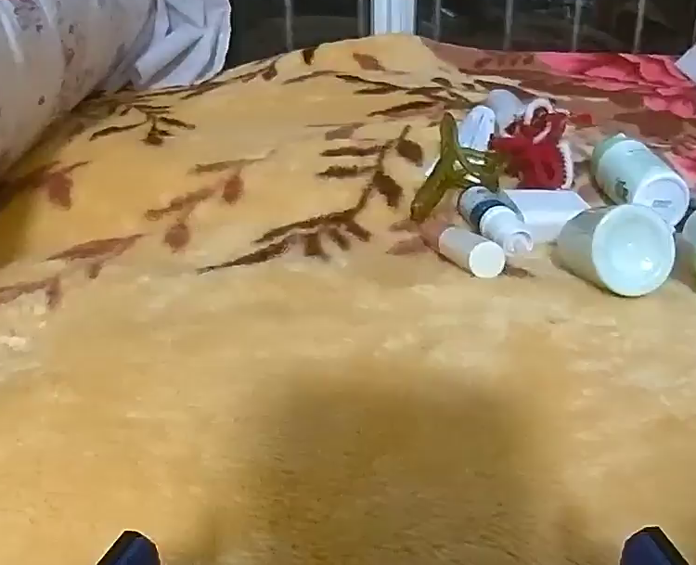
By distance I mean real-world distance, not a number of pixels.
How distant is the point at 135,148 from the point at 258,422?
0.338 metres

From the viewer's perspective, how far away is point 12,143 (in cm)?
38.9

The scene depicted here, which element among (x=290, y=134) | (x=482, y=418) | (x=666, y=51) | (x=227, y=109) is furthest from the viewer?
(x=666, y=51)

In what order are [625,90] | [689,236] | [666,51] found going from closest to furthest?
[689,236]
[625,90]
[666,51]

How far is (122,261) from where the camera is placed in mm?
294

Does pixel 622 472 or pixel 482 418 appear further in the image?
pixel 482 418

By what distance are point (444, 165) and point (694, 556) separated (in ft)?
0.915

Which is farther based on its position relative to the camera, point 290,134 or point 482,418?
point 290,134

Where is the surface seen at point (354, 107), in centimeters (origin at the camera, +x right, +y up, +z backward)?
(0.4, 17.0, -53.3)

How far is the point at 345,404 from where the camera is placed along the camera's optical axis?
0.602ft

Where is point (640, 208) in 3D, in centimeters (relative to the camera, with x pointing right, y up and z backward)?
(12.7, 3.7, -22.8)

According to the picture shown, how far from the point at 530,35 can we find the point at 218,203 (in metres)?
0.669

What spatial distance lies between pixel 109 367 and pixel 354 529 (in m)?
0.110

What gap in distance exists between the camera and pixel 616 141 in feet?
1.220

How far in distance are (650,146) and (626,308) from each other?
33.4 cm

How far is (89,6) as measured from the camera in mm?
467

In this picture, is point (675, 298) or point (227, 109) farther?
point (227, 109)

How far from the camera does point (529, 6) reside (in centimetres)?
78.2

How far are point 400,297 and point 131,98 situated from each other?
51.2cm

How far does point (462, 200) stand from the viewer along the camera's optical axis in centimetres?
34.4

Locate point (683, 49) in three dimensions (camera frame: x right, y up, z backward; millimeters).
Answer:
(544, 420, -788)

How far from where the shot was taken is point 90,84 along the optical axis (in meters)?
0.540

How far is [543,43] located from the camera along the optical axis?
2.667ft
